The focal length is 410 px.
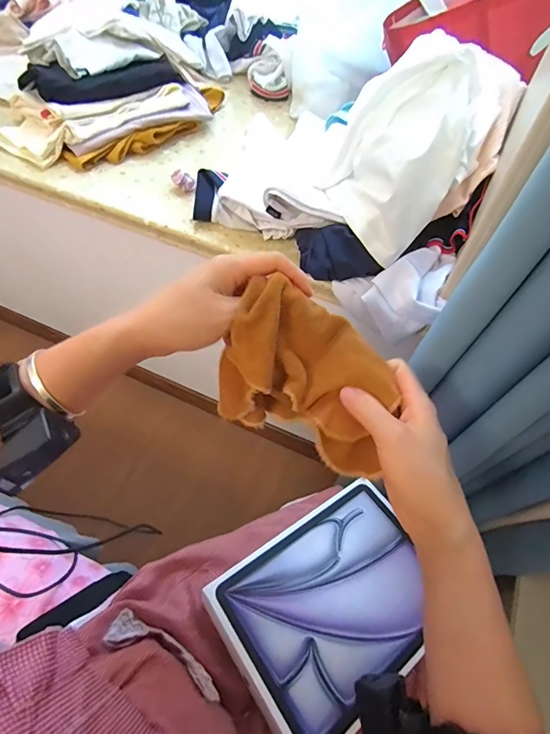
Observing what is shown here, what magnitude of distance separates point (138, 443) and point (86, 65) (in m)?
0.86

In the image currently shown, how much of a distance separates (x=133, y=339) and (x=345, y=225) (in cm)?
36.1

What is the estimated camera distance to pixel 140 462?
110.2 centimetres

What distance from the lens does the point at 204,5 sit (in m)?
1.06

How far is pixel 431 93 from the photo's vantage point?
502 mm

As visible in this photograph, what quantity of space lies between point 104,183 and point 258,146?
28.3cm

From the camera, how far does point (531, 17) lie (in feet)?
1.96

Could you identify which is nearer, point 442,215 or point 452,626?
point 452,626

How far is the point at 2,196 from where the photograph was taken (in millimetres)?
1248

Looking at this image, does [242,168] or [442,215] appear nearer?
[442,215]

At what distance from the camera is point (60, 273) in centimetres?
155.0

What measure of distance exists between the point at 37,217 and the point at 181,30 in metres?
0.78

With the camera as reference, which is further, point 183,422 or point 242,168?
point 183,422

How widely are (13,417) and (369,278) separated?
0.45 m

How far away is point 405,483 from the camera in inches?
11.59

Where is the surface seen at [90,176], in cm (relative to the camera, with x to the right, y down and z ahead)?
(-32.6, -33.6, 71.6)

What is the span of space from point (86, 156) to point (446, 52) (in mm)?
582

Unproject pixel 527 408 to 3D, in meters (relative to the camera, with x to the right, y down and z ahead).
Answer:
(0.251, 0.041, 0.403)

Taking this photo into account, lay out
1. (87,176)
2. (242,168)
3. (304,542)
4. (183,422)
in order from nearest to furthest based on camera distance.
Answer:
(304,542) < (242,168) < (87,176) < (183,422)

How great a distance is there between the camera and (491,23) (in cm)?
60.8

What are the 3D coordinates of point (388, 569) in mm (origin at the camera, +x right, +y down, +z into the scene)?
(138, 246, 494)

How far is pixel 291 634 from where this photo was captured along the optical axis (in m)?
0.44

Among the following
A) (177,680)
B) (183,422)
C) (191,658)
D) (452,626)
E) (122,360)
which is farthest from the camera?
(183,422)
